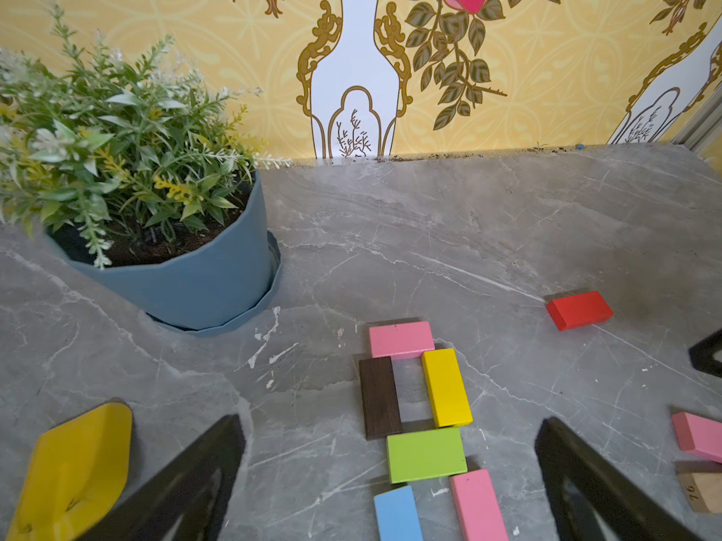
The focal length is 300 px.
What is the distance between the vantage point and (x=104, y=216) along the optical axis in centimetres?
17.8

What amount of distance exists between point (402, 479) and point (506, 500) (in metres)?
0.084

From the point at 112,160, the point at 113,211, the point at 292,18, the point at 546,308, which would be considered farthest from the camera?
the point at 292,18

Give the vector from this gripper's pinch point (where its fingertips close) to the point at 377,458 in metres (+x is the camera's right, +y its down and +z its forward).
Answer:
(0.007, 0.094, 0.151)

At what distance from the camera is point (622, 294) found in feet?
1.098

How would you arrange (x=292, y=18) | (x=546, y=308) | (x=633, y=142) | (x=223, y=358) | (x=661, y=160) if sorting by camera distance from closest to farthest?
(x=223, y=358) → (x=546, y=308) → (x=292, y=18) → (x=661, y=160) → (x=633, y=142)

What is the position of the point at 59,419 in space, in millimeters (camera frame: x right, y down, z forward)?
(-237, 111, 264)

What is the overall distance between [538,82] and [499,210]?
20.9 cm

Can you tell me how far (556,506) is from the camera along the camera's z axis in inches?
3.25

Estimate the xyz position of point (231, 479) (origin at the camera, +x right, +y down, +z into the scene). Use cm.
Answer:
(-3.9, 5.9, 9.7)

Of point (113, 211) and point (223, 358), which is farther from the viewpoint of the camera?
point (223, 358)

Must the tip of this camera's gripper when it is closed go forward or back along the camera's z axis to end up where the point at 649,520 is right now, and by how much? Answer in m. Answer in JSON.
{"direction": "back", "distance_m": 0.041}

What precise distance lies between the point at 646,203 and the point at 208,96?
1.904 feet

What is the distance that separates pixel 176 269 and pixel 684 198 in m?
0.680

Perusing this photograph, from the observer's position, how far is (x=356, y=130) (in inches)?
17.95

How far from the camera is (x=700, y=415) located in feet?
0.860

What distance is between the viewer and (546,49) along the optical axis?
40.2 centimetres

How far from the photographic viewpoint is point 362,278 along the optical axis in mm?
342

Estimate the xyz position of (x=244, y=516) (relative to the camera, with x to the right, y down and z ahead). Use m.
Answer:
(-0.082, 0.165, 0.229)

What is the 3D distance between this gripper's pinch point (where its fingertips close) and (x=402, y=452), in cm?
16.7

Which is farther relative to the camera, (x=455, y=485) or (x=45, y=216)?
(x=455, y=485)

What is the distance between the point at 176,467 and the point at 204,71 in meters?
0.426

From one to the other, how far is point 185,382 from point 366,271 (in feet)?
0.642

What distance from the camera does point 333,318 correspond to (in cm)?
31.4

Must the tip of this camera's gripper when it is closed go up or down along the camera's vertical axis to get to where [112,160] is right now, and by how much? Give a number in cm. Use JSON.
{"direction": "up", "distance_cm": 10.3}

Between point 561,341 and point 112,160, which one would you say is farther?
point 561,341

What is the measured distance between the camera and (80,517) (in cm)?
20.8
